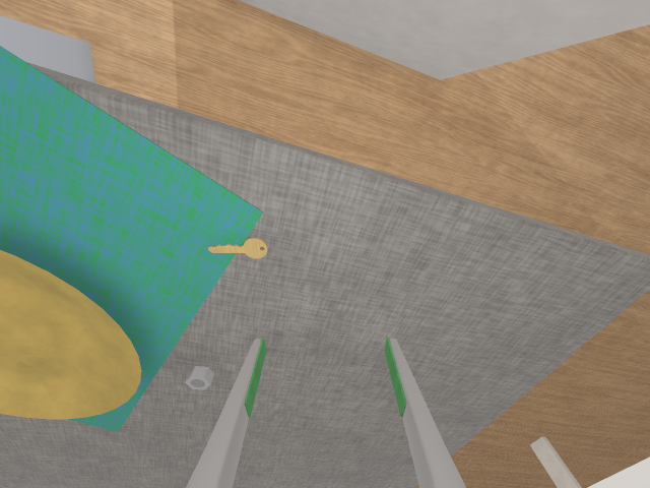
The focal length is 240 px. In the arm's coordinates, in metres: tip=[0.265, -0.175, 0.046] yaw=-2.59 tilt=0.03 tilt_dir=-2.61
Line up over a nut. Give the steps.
Nut: at (201, 374)
Spot straight below the gripper: (321, 251)
Error right in the image ≈ -0.145 m
Error up in the image ≈ -0.161 m
Image right, in the arm's axes = (cos(yaw), sin(yaw)) = (cos(-2.59), sin(-2.59)) = (-0.852, -0.524)
Image up, in the arm's axes = (-sin(yaw), cos(yaw)) = (0.524, -0.852)
Move = error right · image right + error up · image up = -0.145 · (-0.852, -0.524) + (-0.161) · (0.524, -0.852) = (0.039, 0.213) m
Target = tip + move = (0.265, -0.175) + (0.039, 0.213) = (0.304, 0.038) m
Length of the move = √(0.039² + 0.213²) = 0.217 m
Lined up to begin with (within 0.02 m)? 0.217 ≥ 0.02, so no
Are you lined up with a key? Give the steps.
Key: at (247, 248)
Spot straight below the gripper: (321, 251)
Error right in the image ≈ -0.065 m
Error up in the image ≈ 0.006 m
Image right, in the arm's axes = (cos(yaw), sin(yaw)) = (cos(-2.59), sin(-2.59)) = (-0.852, -0.524)
Image up, in the arm's axes = (-sin(yaw), cos(yaw)) = (0.524, -0.852)
Move = error right · image right + error up · image up = -0.065 · (-0.852, -0.524) + 0.006 · (0.524, -0.852) = (0.059, 0.029) m
Target = tip + move = (0.265, -0.175) + (0.059, 0.029) = (0.324, -0.146) m
Length of the move = √(0.059² + 0.029²) = 0.066 m
Lined up (within 0.02 m)? 0.066 ≥ 0.02, so no
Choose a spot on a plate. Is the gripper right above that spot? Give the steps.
Plate: at (59, 348)
Spot straight below the gripper: (321, 251)
Error right in the image ≈ -0.288 m
Error up in the image ≈ -0.114 m
Image right, in the arm's axes = (cos(yaw), sin(yaw)) = (cos(-2.59), sin(-2.59)) = (-0.852, -0.524)
Image up, in the arm's axes = (-sin(yaw), cos(yaw)) = (0.524, -0.852)
Move = error right · image right + error up · image up = -0.288 · (-0.852, -0.524) + (-0.114) · (0.524, -0.852) = (0.186, 0.248) m
Target = tip + move = (0.265, -0.175) + (0.186, 0.248) = (0.451, 0.073) m
Length of the move = √(0.186² + 0.248²) = 0.310 m
Lined up (within 0.02 m)? 0.310 ≥ 0.02, so no
